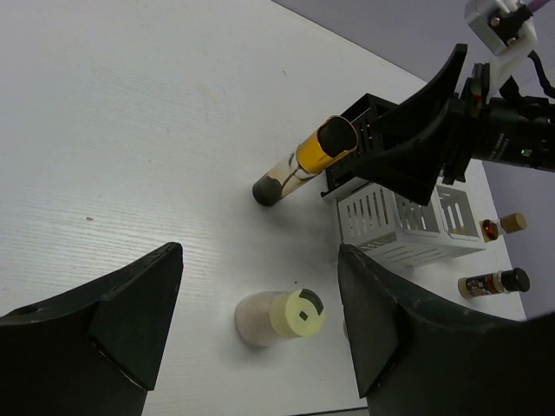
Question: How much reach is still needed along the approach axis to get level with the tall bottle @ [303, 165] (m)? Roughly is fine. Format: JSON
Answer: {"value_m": 0.21}

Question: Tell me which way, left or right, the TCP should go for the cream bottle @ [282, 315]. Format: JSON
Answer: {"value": "right"}

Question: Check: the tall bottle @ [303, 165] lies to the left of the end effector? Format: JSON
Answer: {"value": false}

